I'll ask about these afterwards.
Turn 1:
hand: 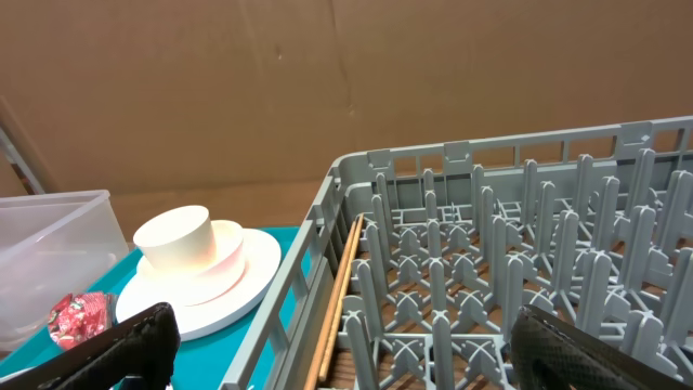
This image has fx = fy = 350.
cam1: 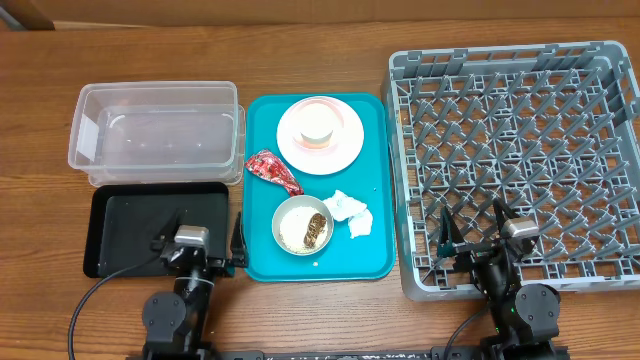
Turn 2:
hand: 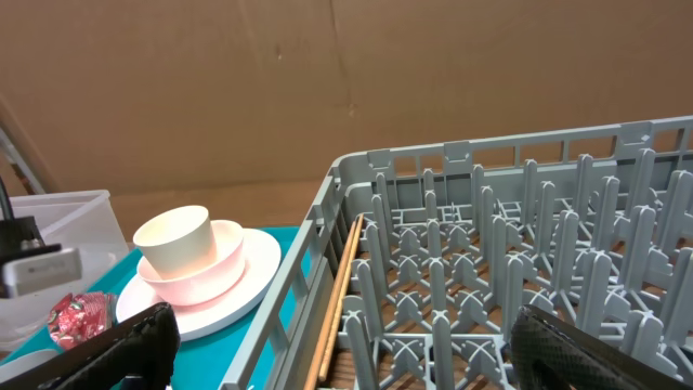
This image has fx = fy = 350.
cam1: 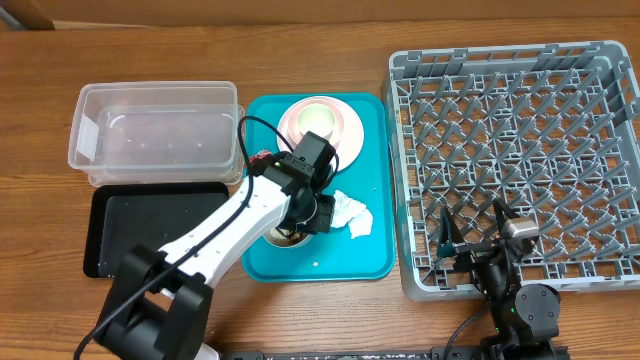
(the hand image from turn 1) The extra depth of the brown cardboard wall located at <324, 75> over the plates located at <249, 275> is 186 mm.
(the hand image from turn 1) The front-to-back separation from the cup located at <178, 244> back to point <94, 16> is 289 mm.
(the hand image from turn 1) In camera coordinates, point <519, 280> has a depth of 246 mm.
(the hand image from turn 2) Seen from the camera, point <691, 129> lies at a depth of 376 mm.
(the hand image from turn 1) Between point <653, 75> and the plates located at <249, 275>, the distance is 596 mm.
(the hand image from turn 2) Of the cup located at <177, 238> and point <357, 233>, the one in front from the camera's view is the cup located at <177, 238>.
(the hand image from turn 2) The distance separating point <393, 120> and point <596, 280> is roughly 410 mm.
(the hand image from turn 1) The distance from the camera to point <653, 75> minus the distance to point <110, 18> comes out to -159 mm.
